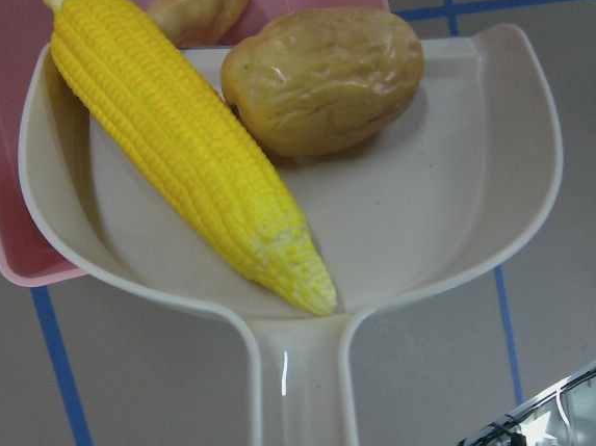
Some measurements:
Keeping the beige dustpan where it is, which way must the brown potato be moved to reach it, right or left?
right

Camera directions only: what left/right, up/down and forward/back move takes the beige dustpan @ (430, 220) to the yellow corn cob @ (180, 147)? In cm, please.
left 10.3 cm, up 2.8 cm and back 2.2 cm

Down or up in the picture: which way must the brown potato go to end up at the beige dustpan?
down

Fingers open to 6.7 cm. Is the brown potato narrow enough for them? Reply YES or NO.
NO

